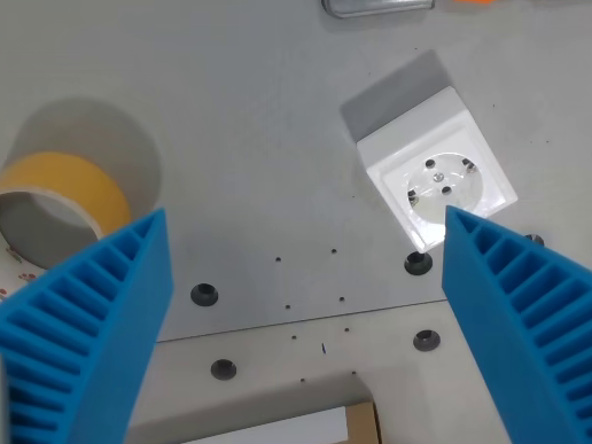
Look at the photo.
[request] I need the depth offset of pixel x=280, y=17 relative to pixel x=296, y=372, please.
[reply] -105 millimetres
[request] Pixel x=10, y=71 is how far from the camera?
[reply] 390 millimetres
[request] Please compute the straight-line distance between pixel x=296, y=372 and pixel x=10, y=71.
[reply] 263 millimetres
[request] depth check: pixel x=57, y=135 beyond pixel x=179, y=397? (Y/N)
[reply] N
